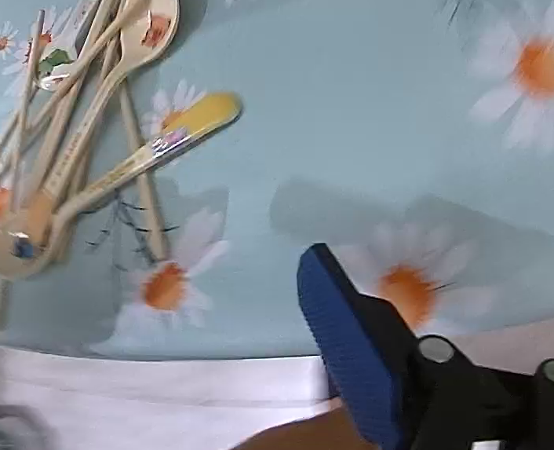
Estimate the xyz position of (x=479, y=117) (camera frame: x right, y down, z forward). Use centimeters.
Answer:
(8.0, -3.6, 17.1)

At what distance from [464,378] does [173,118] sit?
0.18 m

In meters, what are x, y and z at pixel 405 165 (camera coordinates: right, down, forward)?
(0.050, -0.021, 0.180)

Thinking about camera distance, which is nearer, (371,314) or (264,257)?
(371,314)

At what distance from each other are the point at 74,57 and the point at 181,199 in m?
0.12

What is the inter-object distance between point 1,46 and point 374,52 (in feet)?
0.89

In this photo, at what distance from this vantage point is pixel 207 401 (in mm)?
1130

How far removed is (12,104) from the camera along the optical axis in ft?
0.90

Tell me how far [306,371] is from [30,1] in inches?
37.34

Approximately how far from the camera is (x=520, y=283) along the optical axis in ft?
0.52

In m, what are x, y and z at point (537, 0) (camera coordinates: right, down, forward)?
(0.116, -0.081, 0.165)

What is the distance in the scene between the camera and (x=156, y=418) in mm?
1167

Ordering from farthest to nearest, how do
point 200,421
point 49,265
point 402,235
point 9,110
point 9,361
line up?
1. point 9,361
2. point 200,421
3. point 9,110
4. point 49,265
5. point 402,235

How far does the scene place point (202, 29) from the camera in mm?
225

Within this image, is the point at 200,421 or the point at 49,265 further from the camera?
the point at 200,421

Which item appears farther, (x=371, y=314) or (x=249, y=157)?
(x=249, y=157)

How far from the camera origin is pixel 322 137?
19.4cm

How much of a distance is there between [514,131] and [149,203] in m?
0.16

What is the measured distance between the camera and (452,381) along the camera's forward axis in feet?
0.27

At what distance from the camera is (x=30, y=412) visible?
4.327ft

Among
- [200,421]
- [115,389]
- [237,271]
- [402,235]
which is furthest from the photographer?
[115,389]

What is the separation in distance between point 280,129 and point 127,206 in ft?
0.27

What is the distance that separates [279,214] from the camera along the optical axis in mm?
196
